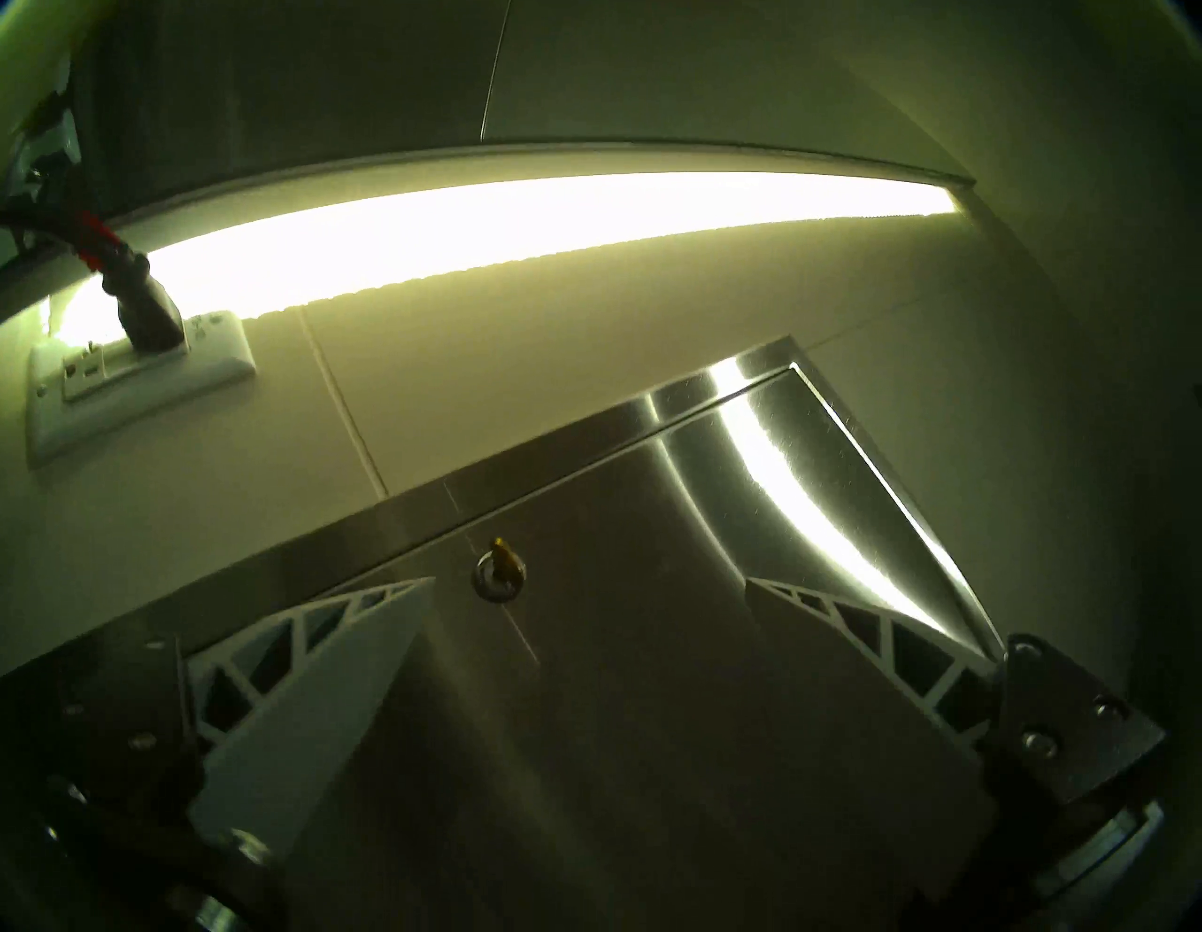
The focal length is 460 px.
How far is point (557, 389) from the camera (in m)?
0.251
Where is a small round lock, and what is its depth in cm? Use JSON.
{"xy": [498, 577], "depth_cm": 19.1}
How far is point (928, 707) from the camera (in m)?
0.055
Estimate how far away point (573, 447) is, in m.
0.233
